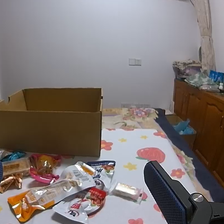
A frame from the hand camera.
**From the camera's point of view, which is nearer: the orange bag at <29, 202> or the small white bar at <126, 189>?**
orange bag

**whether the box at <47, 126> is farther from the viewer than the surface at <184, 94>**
no

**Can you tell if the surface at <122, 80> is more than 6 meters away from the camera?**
no

